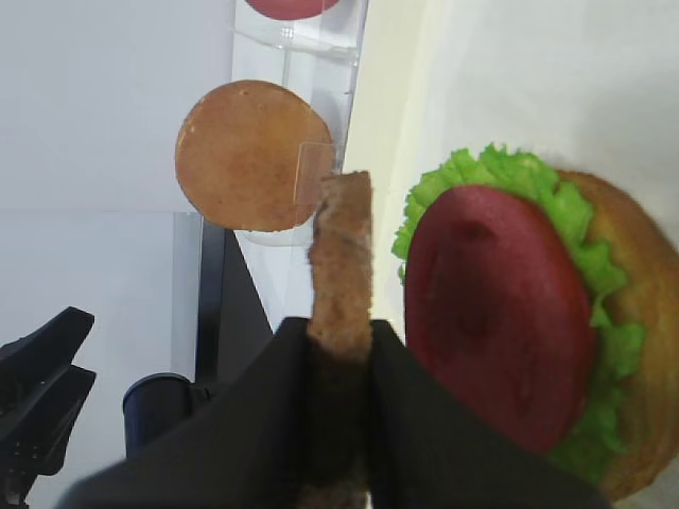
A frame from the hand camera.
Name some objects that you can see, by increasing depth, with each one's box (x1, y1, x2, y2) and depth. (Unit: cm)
round brown patty: [561, 172, 679, 501]; 11.2 cm
green lettuce leaf: [393, 145, 645, 484]; 12.0 cm
red tomato slice: [405, 186, 597, 454]; 14.0 cm
round brown patty: [176, 81, 334, 231]; 31.3 cm
clear plastic holder: [231, 0, 368, 328]; 37.1 cm

